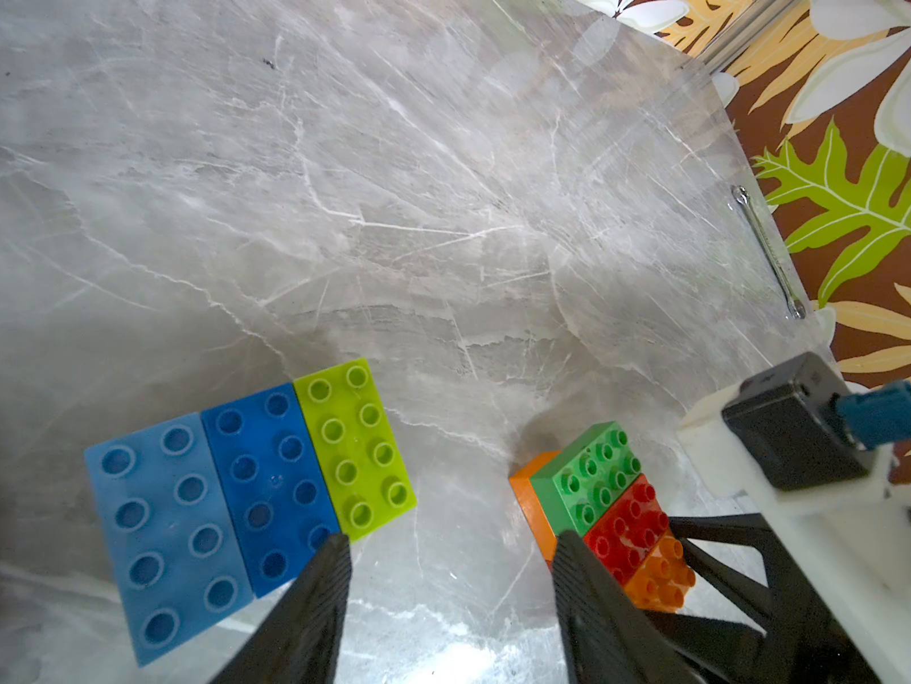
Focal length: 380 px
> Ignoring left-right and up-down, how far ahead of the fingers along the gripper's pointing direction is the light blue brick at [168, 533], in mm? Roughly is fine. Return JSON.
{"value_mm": 20}
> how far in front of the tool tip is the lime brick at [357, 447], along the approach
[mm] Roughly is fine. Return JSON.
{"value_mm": 59}
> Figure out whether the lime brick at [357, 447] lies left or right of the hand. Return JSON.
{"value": "left"}
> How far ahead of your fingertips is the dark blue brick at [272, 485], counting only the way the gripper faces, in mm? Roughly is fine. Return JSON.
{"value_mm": 38}
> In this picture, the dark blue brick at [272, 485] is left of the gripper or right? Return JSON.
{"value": "left"}
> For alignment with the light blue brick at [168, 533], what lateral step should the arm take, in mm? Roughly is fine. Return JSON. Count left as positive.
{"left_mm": 89}
